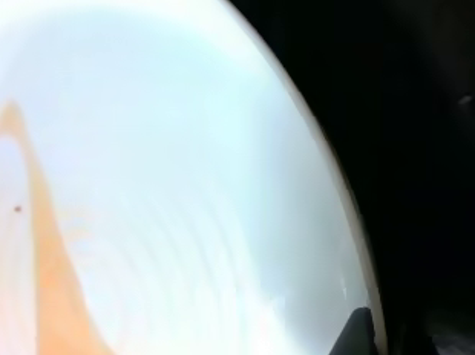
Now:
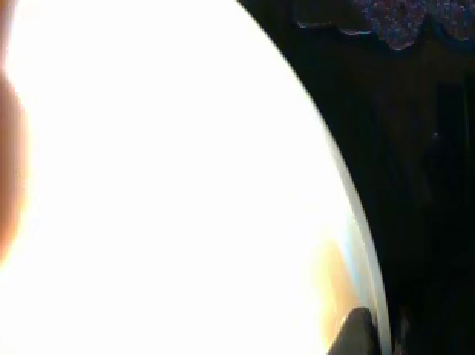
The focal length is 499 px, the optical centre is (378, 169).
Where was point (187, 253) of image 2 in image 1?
out of view
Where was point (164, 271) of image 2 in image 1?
out of view
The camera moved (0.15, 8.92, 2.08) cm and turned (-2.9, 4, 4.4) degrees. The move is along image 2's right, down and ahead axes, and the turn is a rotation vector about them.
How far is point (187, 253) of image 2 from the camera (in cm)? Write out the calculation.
Same point in image 1: out of view, so can't triangulate
Depth by eye ≈ 10.7 cm
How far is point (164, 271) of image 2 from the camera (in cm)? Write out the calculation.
Same point in image 1: out of view, so can't triangulate
Depth by eye ≈ 10.9 cm
